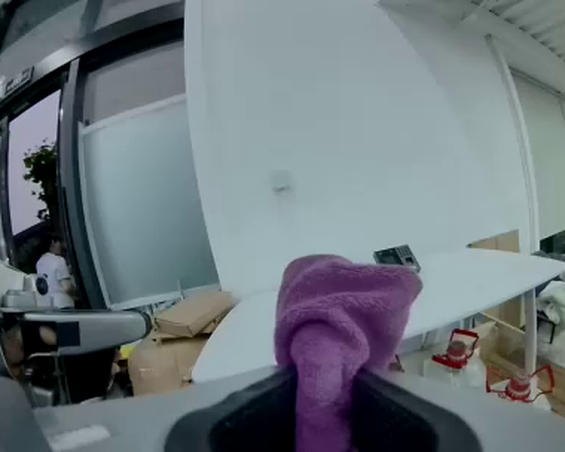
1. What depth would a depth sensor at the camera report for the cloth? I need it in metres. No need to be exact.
0.09
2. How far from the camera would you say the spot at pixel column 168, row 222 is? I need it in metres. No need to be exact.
1.38
